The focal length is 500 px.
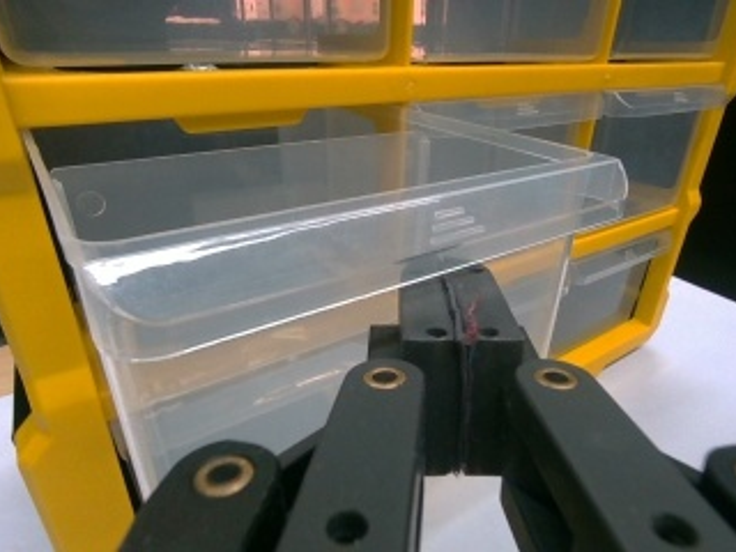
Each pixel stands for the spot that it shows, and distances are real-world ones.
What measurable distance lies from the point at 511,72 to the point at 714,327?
0.351m

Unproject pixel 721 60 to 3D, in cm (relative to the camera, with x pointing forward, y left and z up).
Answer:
(28.5, -21.0, 12.8)

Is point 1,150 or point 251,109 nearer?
point 1,150

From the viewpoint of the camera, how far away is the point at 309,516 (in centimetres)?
5.1

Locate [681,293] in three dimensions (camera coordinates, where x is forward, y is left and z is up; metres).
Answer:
(0.471, -0.307, -0.017)

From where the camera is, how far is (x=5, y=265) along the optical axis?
0.429 feet

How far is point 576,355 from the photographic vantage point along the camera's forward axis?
0.343m

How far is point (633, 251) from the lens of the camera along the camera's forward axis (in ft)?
1.046

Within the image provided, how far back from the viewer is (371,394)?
0.235 ft

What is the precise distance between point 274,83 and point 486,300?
0.097 meters

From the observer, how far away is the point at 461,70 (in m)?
0.188

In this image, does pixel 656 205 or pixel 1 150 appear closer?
pixel 1 150

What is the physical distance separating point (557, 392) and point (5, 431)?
35.1cm

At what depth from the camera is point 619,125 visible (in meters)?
0.262

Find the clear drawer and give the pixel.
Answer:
[330,247]

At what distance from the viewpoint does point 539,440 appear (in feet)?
0.212

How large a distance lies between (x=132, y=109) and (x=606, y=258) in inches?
10.76

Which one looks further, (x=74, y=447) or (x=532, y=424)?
(x=74, y=447)
